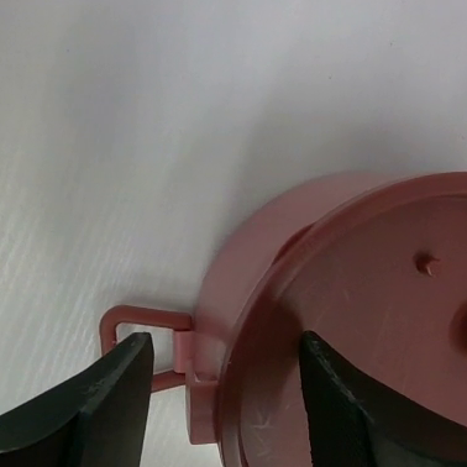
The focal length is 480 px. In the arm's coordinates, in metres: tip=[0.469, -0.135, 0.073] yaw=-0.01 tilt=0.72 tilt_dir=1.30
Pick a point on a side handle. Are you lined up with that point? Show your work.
Side handle: pixel (145, 316)
Going straight down, the gripper lands at: (222, 344)
Offset right in the image ≈ -0.021 m
Offset up in the image ≈ -0.004 m
Image right, in the arm's axes = (cos(yaw), sin(yaw)) = (cos(-0.01), sin(-0.01)) = (1.000, -0.010)
Image up, in the arm's axes = (-sin(yaw), cos(yaw)) = (0.010, 1.000)
Move = offset right · image right + offset up · image up = -0.021 · (1.000, -0.010) + (-0.004) · (0.010, 1.000) = (-0.021, -0.004) m
Target = tip + move = (0.469, -0.135) + (-0.021, -0.004) = (0.448, -0.139) m
Distance to move = √((-0.021)² + (-0.004)²) = 0.021 m
Lined up (within 0.02 m)? 0.021 ≥ 0.02, so no
